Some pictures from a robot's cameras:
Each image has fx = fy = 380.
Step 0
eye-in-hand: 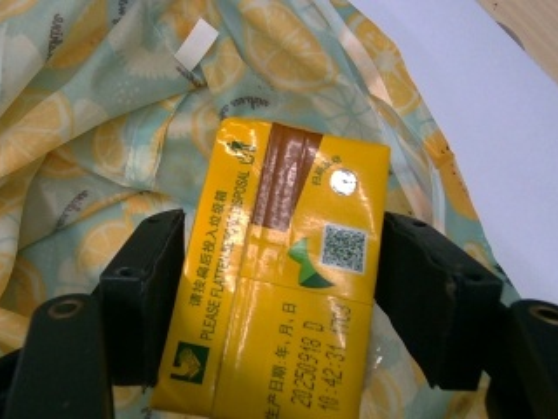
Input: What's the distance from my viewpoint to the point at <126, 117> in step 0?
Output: approx. 163 millimeters
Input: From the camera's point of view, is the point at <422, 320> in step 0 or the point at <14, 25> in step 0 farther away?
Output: the point at <14, 25> in step 0
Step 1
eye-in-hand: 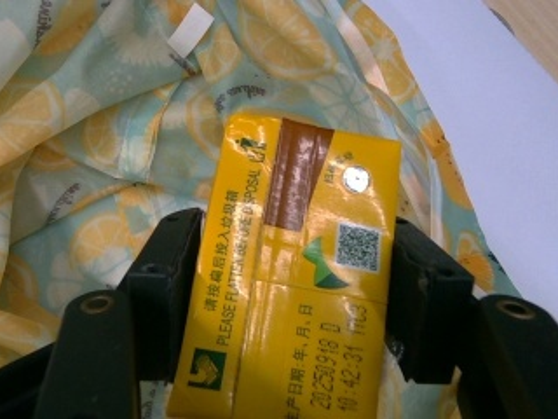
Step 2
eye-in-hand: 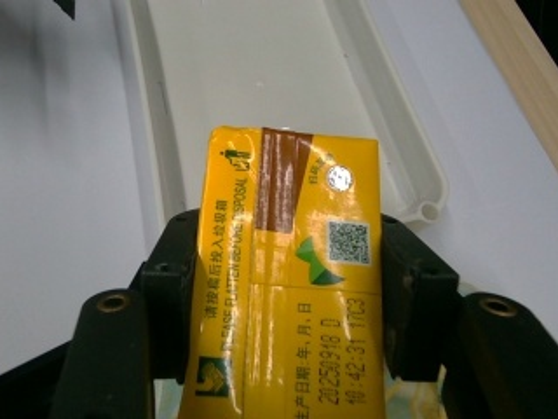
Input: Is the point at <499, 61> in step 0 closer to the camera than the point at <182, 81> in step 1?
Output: nope
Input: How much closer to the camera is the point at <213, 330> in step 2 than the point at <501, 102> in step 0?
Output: 161 millimeters
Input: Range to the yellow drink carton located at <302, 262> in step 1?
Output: approx. 65 millimeters
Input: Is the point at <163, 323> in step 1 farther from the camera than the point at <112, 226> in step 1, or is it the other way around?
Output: the point at <112, 226> in step 1
